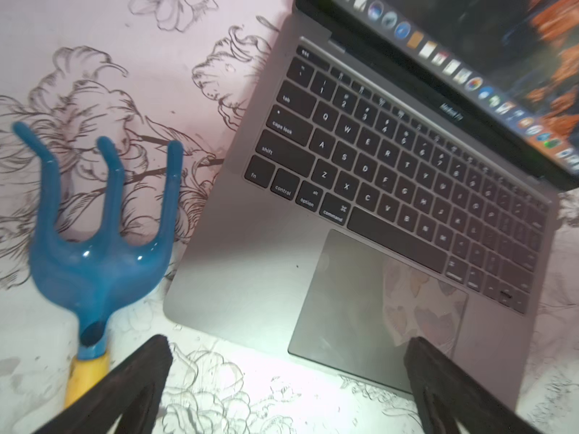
How far back from the lens is the point at (396,45)? Reply in plain English.
The depth at the point at (396,45) is 17.2 centimeters.
What's the range from the camera to the point at (528,59)? Reply in plain English.
Judging by eye, the point at (528,59) is 16.7 centimeters from the camera.
ok so the point at (479,260) and the point at (340,265), which one is further away from the camera in this shot
Reply in plain English.
Checking the point at (479,260) against the point at (340,265), the farther from the camera turns out to be the point at (479,260).
depth of the point at (482,327)
Reply in plain English.
Relative to the camera, the point at (482,327) sits at a depth of 20.7 centimeters.
How much farther from the camera is the point at (442,84) than the point at (227,292)? Reply in plain English.
The front-to-back separation from the point at (227,292) back to the point at (442,84) is 3.4 centimeters.
What is the direct line distance between the point at (479,260) and the point at (396,45)? Reply in plain English.
The Euclidean distance from the point at (479,260) to the point at (396,45) measures 17.5 centimeters.
